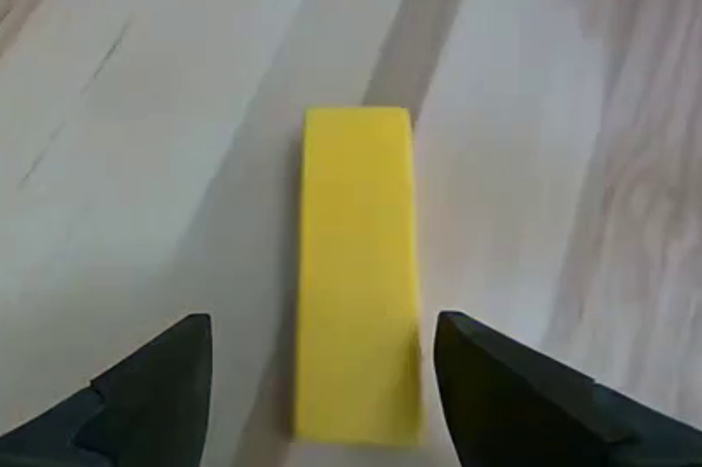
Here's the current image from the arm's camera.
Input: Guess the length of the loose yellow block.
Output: 7.3 cm.
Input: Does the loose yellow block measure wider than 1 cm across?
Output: Yes.
